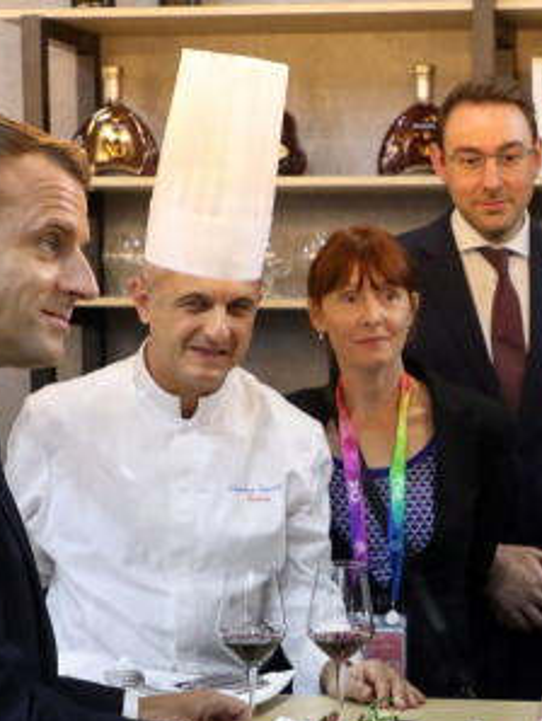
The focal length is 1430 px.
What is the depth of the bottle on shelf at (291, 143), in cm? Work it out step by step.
Edge pixels: (286, 110), (286, 176)
Actual span ≈ 19.1 cm
Span in pixels = 176 − 110 = 66 px
Distance from the camera = focal length × actual span / span in pixels = 1430 × 19.1 / 66 = 413.8 cm
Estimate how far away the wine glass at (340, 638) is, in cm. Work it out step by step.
Edge pixels: (340, 561), (340, 715)
Actual span ≈ 19.5 cm
Span in pixels = 715 − 561 = 154 px
Distance from the camera = focal length × actual span / span in pixels = 1430 × 19.5 / 154 = 181.1 cm
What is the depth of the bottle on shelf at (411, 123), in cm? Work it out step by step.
Edge pixels: (418, 64), (407, 174)
Actual span ≈ 31.0 cm
Span in pixels = √((418 − 407)² + (174 − 64)²) = 111 px
Distance from the camera = focal length × actual span / span in pixels = 1430 × 31.0 / 111 = 399.4 cm
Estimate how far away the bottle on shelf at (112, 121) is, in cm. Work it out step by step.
Edge pixels: (101, 67), (153, 175)
Actual span ≈ 33.9 cm
Span in pixels = √((153 − 101)² + (175 − 67)²) = 120 px
Distance from the camera = focal length × actual span / span in pixels = 1430 × 33.9 / 120 = 404.0 cm
